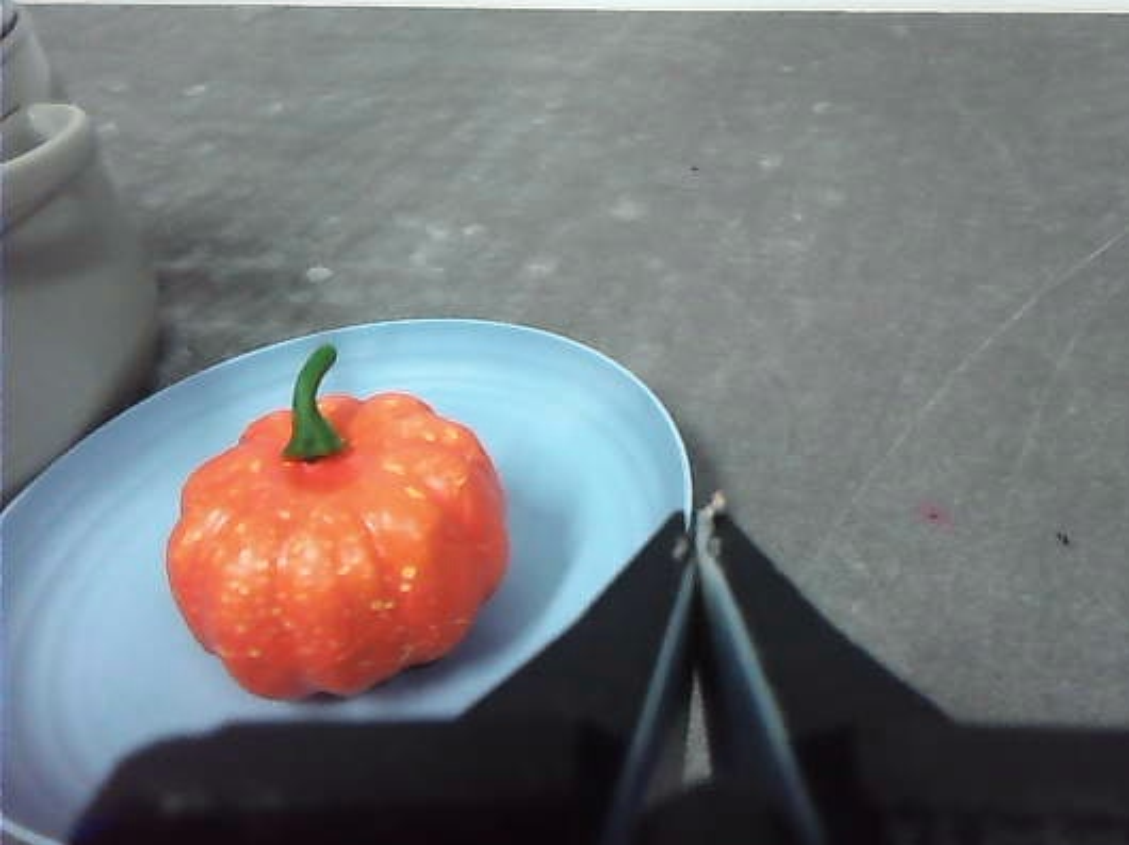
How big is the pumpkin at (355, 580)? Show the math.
True size ≈ 7.8 cm
Opposite edges: (280, 411), (397, 674)
Size in pixels = √((397 - 280)² + (674 - 411)²) = 288 px
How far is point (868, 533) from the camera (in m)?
0.290
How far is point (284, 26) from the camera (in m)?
0.771
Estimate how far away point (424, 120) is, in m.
0.585
